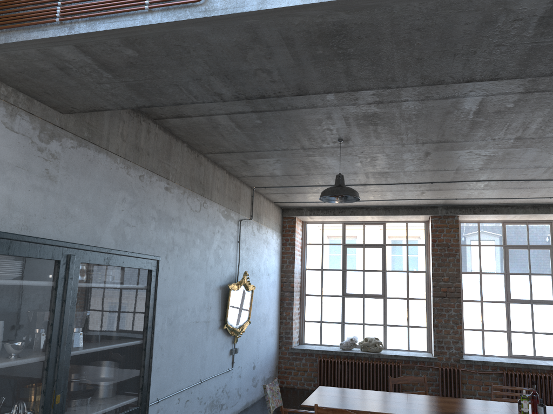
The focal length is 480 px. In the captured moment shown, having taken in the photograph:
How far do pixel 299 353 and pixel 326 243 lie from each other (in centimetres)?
261

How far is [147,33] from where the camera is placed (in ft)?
8.84

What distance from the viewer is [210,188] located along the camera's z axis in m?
6.99

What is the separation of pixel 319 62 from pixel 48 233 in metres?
2.52

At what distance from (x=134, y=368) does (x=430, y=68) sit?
3.25 metres

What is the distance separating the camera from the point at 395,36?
104 inches

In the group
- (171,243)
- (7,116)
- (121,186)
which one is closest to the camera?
(7,116)

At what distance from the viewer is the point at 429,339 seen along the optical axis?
10.3m

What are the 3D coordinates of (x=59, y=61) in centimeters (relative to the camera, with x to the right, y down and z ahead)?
(-139, -93, 307)

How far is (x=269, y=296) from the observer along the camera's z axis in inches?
385

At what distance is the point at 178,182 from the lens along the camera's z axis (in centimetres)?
601

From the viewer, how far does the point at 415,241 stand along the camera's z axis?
10.8m

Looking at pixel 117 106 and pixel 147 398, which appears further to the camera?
pixel 147 398

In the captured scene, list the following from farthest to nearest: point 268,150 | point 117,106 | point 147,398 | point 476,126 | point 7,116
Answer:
point 268,150 → point 476,126 → point 147,398 → point 117,106 → point 7,116

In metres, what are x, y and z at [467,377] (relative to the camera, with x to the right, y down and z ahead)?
(3.73, 3.33, 9.36)

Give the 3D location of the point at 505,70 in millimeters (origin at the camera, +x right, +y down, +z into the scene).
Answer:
(1427, -851, 2987)

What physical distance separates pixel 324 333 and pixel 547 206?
17.7 ft

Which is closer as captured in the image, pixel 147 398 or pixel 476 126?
pixel 147 398

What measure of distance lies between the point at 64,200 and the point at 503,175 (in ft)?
20.5

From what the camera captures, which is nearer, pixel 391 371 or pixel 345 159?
pixel 345 159

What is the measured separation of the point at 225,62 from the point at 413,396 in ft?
14.3

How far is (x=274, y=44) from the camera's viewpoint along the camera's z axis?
2.76 m

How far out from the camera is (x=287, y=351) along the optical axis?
10387 mm
